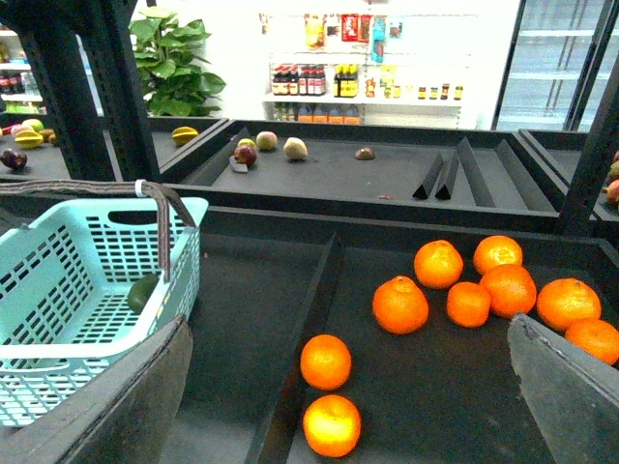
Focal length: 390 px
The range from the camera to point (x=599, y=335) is 55.7 centimeters.
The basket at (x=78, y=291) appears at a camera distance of 72.7 centimeters.
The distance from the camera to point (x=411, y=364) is 61.4 centimeters.
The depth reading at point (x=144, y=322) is 45.3 centimeters.
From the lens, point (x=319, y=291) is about 70.0 centimeters away.
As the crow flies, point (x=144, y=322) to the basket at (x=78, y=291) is 36.7 centimeters.
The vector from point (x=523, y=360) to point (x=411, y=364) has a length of 56.2 centimeters.
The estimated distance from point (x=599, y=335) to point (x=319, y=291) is 43.2 centimeters.
